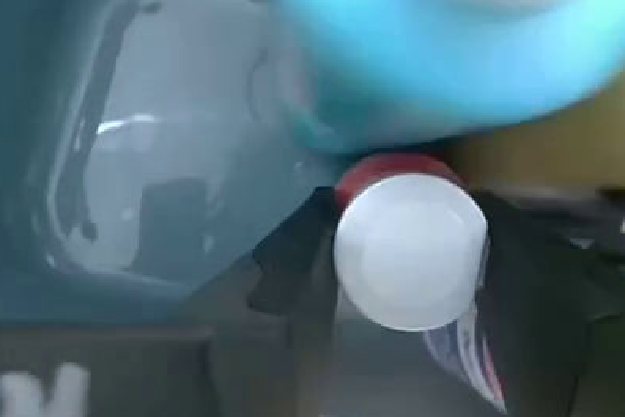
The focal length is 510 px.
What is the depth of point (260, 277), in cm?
6.8
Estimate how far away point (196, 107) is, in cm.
18.2
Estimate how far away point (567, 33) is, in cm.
5.8
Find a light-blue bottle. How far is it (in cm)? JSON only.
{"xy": [479, 14], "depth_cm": 5.5}
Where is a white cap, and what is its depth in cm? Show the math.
Position in the image: (408, 249)
Opposite edges: (387, 328), (429, 174)
Size in the image = √((429 − 387)² + (328 − 174)²) = 160 px
Physical size ≈ 2.7 cm
Depth = focal length × physical size ÷ size in the image = 510 × 2.7 ÷ 160 = 8.6 cm
